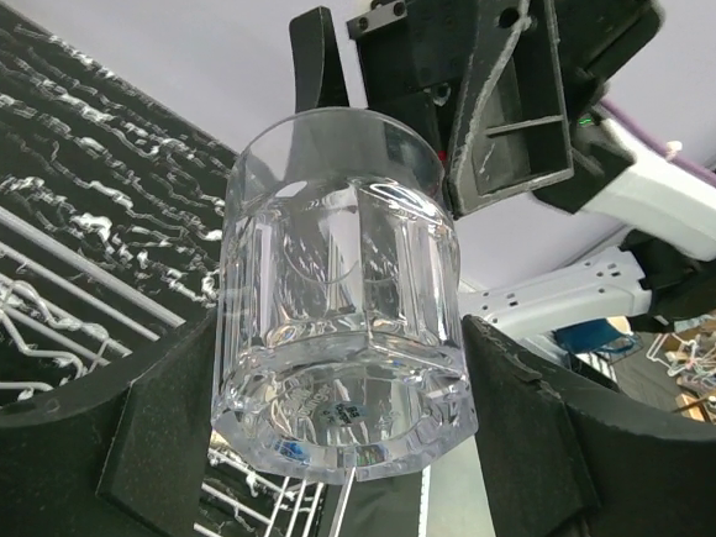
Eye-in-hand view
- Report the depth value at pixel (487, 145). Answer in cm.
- 16.3 centimetres
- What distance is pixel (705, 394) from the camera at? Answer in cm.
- 307.7 centimetres
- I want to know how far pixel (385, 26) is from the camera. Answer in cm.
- 22.9 centimetres
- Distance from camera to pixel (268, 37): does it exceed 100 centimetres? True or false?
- False
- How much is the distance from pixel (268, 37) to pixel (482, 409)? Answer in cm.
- 67.0 centimetres
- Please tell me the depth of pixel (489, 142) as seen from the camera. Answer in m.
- 0.164 metres
